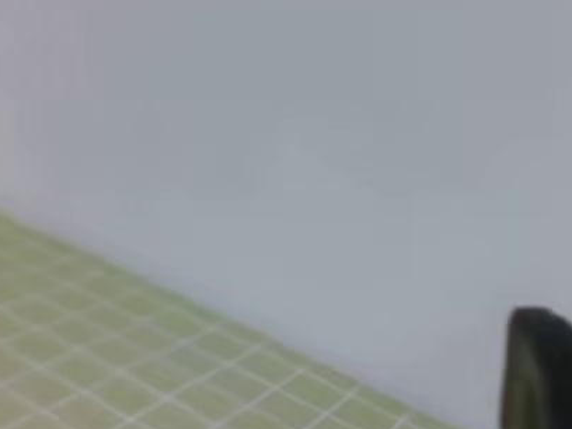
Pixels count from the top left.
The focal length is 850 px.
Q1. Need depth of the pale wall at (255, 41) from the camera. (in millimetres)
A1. The camera is 713 mm from the pale wall at (255, 41).

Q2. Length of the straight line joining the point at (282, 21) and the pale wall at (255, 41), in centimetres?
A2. About 3.1 cm.

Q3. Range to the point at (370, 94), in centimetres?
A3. Roughly 67.0 cm.

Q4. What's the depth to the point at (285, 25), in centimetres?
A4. I'd say 69.4 cm.

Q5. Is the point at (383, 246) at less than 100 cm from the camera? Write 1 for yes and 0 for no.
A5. 1

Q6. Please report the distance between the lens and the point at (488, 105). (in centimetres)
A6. I'd say 62.5 cm.

